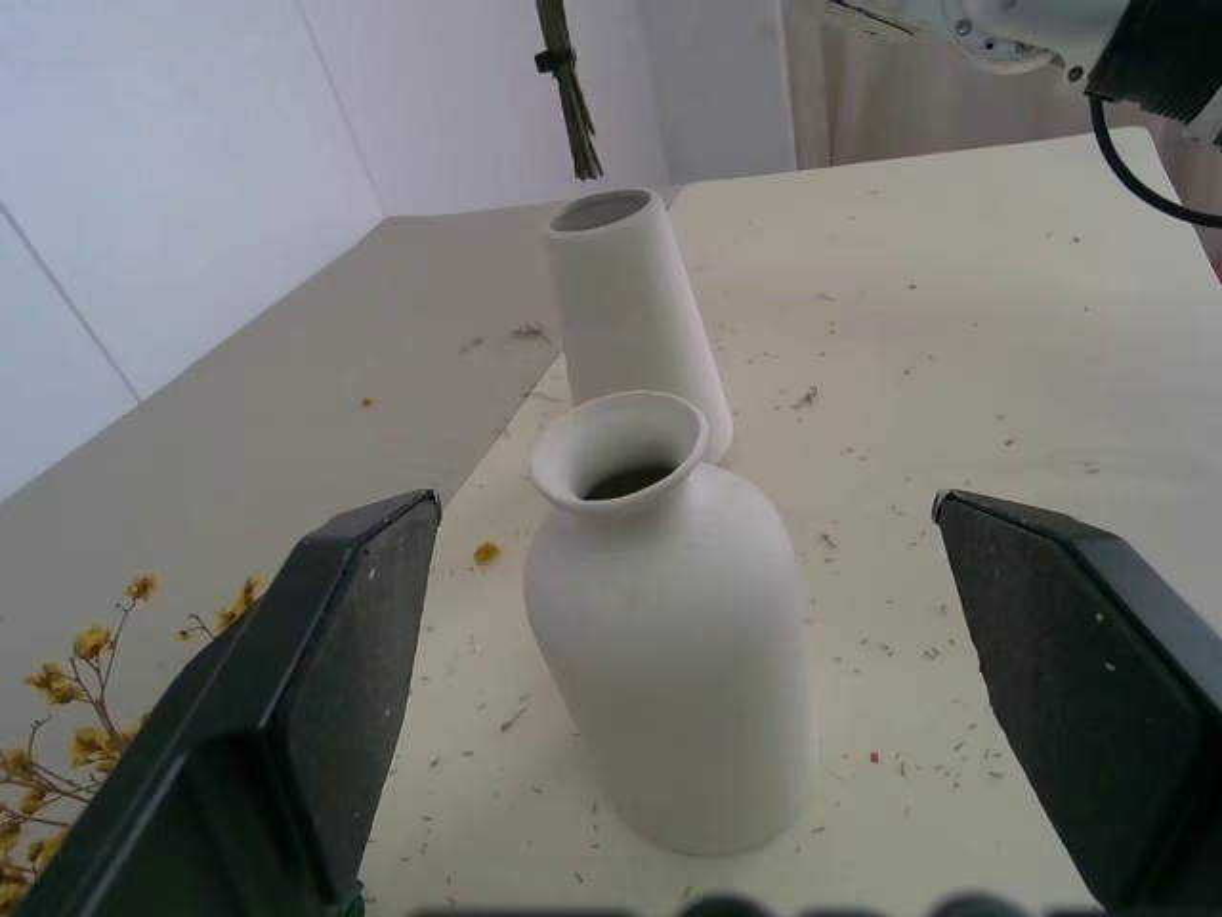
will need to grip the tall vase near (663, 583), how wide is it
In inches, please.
2.8 in.
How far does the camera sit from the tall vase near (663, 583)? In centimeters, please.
18.2 cm.
